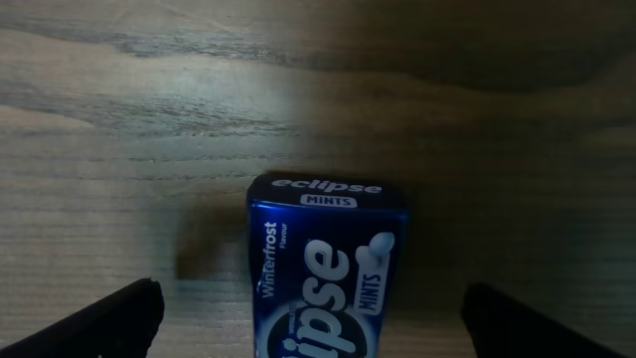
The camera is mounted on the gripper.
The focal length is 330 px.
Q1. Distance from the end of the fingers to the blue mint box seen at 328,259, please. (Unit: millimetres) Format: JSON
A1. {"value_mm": 27}

